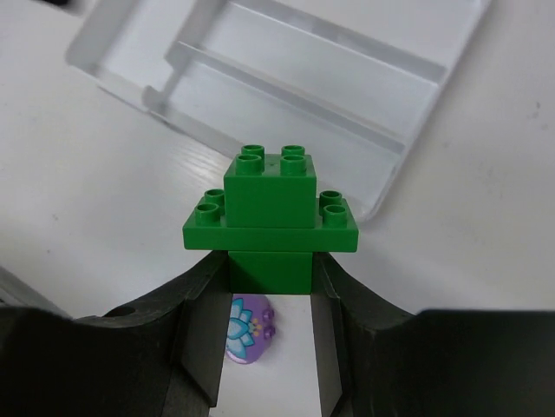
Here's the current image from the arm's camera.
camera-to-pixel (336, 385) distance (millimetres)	70
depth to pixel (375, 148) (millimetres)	334
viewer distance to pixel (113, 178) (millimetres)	389
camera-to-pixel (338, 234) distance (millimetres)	120
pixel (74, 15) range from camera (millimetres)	433
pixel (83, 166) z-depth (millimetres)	398
